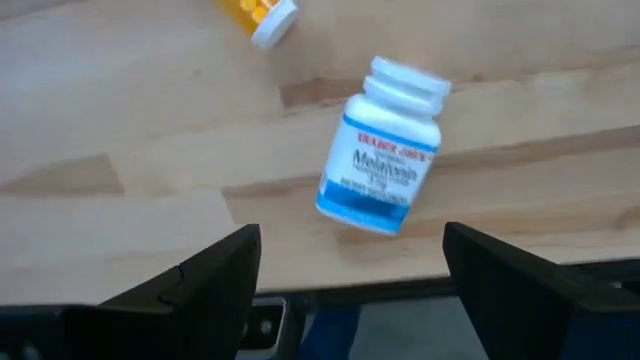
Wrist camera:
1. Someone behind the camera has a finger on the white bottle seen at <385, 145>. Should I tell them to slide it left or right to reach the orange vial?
Left.
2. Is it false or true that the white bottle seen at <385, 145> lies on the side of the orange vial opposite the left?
True.
